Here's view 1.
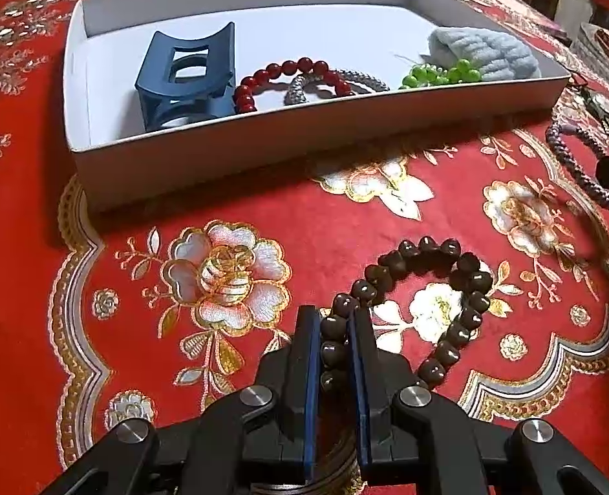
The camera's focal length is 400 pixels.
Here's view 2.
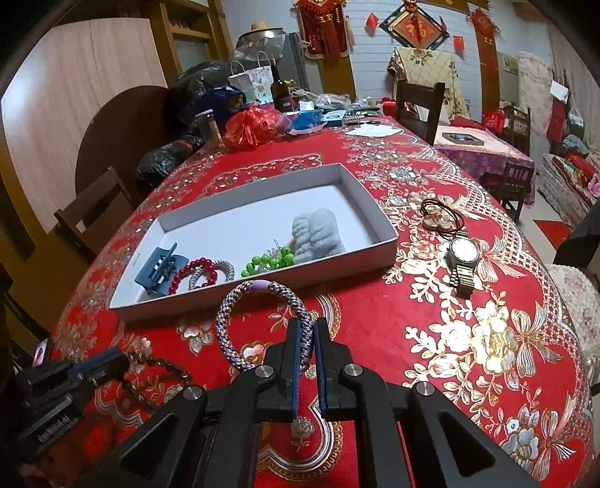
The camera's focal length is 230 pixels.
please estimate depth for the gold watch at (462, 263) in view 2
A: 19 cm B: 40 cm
A
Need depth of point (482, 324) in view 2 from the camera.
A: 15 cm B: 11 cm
A
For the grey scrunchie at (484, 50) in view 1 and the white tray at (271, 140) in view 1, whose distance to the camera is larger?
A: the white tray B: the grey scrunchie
B
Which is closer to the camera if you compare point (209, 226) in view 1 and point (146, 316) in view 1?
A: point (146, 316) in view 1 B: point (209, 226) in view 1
A
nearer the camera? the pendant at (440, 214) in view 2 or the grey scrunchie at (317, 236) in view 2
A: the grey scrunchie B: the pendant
A
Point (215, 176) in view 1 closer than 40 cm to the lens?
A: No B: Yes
B
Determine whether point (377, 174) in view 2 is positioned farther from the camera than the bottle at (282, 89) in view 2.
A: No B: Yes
A
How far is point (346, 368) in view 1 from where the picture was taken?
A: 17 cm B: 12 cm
B
